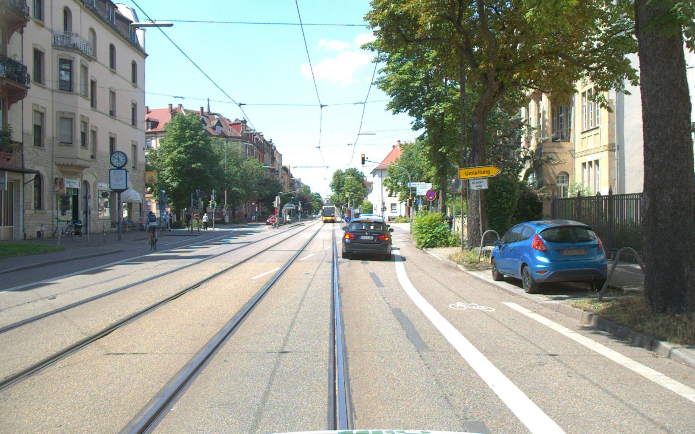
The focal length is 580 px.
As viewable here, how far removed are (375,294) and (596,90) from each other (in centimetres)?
1311

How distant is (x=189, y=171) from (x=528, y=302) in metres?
64.0

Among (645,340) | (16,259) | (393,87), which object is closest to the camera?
(645,340)

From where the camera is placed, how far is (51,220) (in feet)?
116

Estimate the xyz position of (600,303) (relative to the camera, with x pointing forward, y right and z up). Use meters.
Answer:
(9.52, 4.03, -1.39)

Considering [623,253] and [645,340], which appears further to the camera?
[623,253]

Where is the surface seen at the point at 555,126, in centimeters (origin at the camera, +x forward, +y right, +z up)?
(3933, 1364, 558)

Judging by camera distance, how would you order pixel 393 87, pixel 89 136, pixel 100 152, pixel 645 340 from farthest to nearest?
1. pixel 100 152
2. pixel 89 136
3. pixel 393 87
4. pixel 645 340

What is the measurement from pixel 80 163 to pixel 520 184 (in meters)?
27.2

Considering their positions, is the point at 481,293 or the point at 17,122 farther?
the point at 17,122

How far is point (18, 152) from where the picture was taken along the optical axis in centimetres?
3166

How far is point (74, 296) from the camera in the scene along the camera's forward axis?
443 inches

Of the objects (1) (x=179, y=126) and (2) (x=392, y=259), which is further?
(1) (x=179, y=126)

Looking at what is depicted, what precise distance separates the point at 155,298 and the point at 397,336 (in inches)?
214

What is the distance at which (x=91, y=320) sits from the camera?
8.62 m

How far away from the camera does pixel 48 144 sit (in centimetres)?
3496

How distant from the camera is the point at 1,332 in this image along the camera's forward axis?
7744 millimetres

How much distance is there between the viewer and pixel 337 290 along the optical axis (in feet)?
40.1

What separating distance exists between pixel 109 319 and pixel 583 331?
685 cm

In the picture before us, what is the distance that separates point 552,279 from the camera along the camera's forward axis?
11.9 metres

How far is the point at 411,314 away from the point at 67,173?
33680mm

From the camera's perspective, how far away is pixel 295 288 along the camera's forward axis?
12093 millimetres

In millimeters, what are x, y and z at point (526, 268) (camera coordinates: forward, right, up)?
(12693, 3772, -1132)
